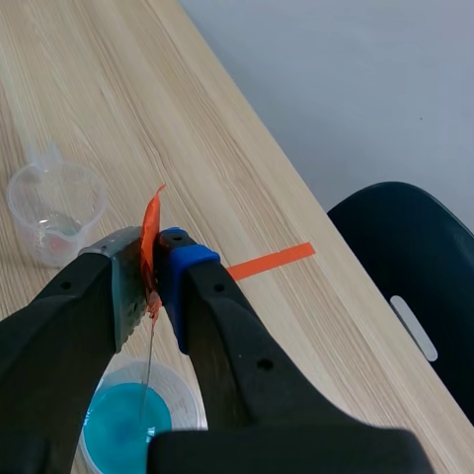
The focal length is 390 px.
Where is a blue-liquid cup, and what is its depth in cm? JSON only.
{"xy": [117, 434], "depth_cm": 35.3}
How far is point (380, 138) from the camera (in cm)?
102.9
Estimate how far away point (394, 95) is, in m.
0.93
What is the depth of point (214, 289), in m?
0.09
